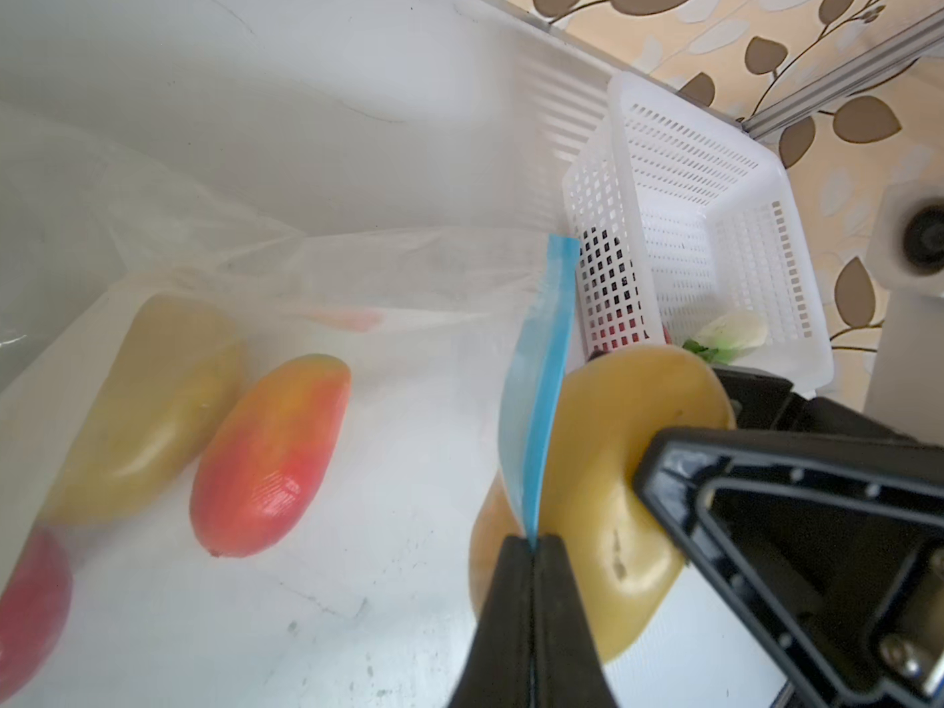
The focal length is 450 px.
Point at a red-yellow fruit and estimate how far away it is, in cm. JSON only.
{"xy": [273, 456], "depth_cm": 17.1}
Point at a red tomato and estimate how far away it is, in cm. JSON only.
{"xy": [27, 606], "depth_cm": 15.9}
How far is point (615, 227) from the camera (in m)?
0.358
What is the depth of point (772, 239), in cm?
56.5
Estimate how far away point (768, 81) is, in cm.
73.2
